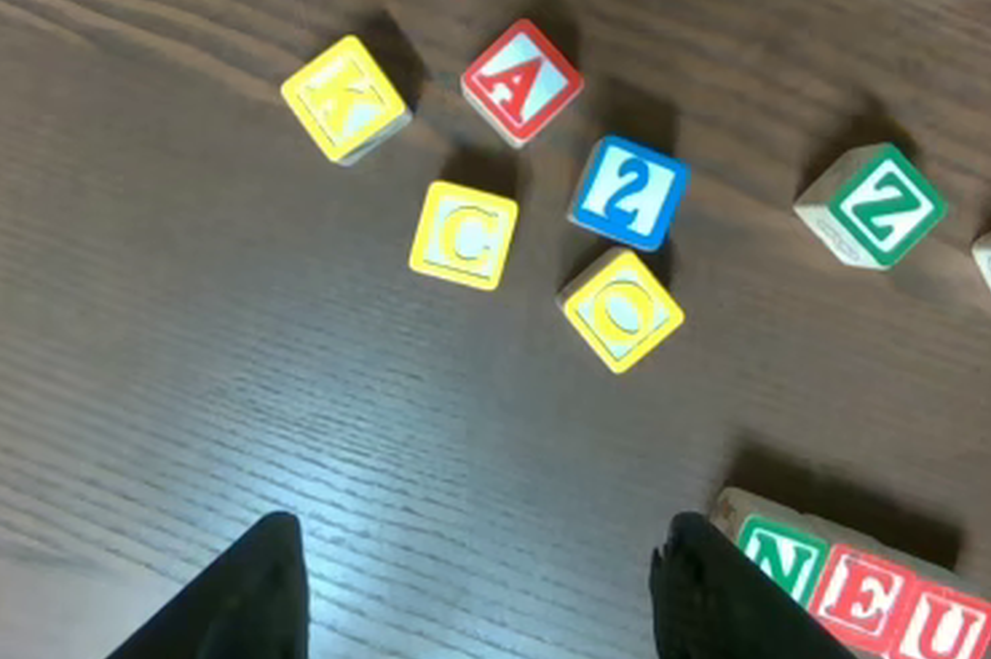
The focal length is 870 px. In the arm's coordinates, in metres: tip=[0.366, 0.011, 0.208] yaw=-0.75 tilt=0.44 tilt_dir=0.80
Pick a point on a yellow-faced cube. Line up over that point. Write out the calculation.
Yellow-faced cube: at (622, 312)
Where the gripper would land: (461, 338)
Gap right in the picture ≈ 0.051 m
Gap up in the picture ≈ 0.012 m
Picture right, in the arm's axes = (cos(yaw), sin(yaw)) = (cos(-0.75), sin(-0.75)) = (0.732, -0.682)
Picture up, in the arm's axes = (-sin(yaw), cos(yaw)) = (0.682, 0.732)
Move = gap right * picture right + gap up * picture up = 0.051 * (0.732, -0.682) + 0.012 * (0.682, 0.732) = (0.046, -0.026) m
New position = tip + move = (0.366, 0.011) + (0.046, -0.026) = (0.412, -0.015) m
Distance to move = sqrt(0.046^2 + (-0.026)^2) = 0.053 m
Lined up already (within 0.02 m)? 0.053 >= 0.02, so no
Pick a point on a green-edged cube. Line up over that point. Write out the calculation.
Green-edged cube: at (874, 204)
Where the gripper would land: (461, 338)
Gap right in the picture ≈ 0.132 m
Gap up in the picture ≈ 0.048 m
Picture right, in the arm's axes = (cos(yaw), sin(yaw)) = (cos(-0.75), sin(-0.75)) = (0.732, -0.682)
Picture up, in the arm's axes = (-sin(yaw), cos(yaw)) = (0.682, 0.732)
Move = gap right * picture right + gap up * picture up = 0.132 * (0.732, -0.682) + 0.048 * (0.682, 0.732) = (0.129, -0.055) m
New position = tip + move = (0.366, 0.011) + (0.129, -0.055) = (0.495, -0.044) m
Distance to move = sqrt(0.129^2 + (-0.055)^2) = 0.140 m
Lined up already (within 0.02 m)? 0.140 >= 0.02, so no
